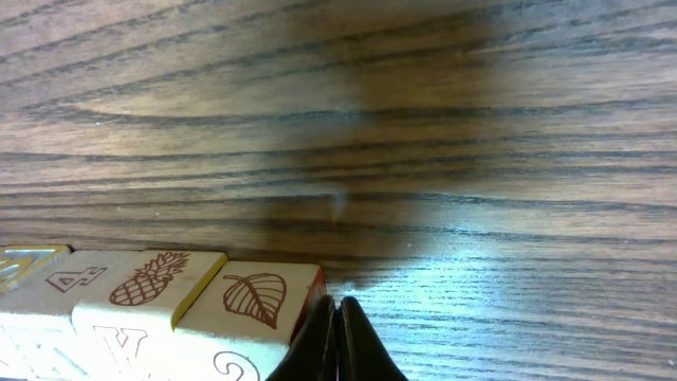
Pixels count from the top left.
How far is the pineapple block @ [143, 280] from the end of the gripper fingers? Tell me briefly.
About 5.5 centimetres from the pineapple block @ [143, 280].

On which side, left or right, of the fingers is the leaf block @ [256, 302]? Tell me briefly.
Left, judging by the image.

What's the image-vertical offset of the leaf block @ [256, 302] from the gripper's line in the wrist camera? Tell me briefly.
Approximately 0.8 centimetres up.

